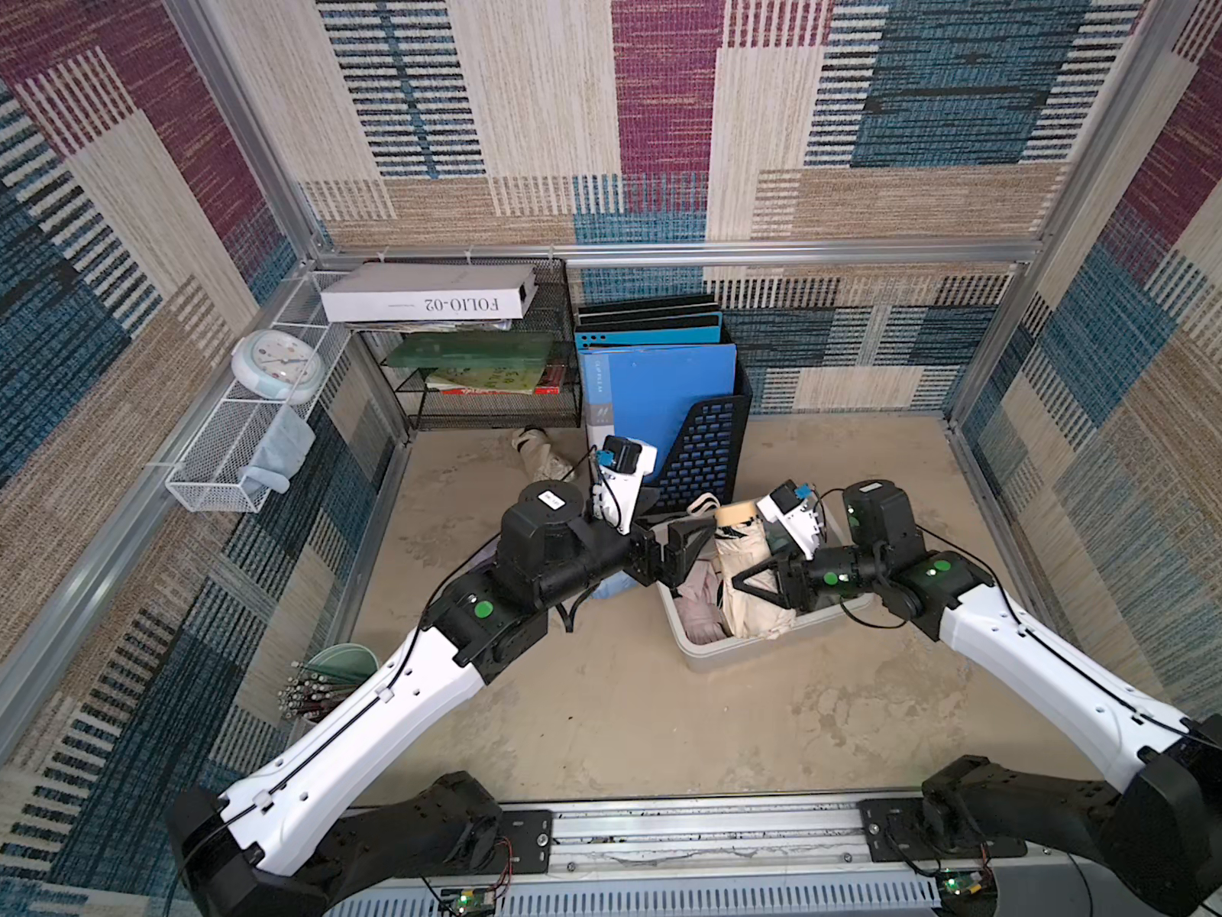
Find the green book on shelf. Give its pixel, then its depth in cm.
(429, 351), 99.4 cm
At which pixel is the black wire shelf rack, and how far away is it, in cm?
(524, 372), 104.0 cm
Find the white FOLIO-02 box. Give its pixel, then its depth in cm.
(491, 293), 80.5 cm
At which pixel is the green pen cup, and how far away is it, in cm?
(334, 661), 77.6 cm
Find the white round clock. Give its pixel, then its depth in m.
(283, 367), 0.766 m
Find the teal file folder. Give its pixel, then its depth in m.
(704, 328), 0.963 m
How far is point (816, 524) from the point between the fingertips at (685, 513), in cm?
16.1
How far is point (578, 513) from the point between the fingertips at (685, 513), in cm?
19.8
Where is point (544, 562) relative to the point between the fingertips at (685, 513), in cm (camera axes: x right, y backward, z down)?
-13.0, 15.6, 3.3
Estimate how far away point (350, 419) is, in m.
1.077
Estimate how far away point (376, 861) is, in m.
0.519
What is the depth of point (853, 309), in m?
1.081
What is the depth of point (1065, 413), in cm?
94.8
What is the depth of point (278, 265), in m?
0.888
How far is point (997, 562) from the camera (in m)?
1.015
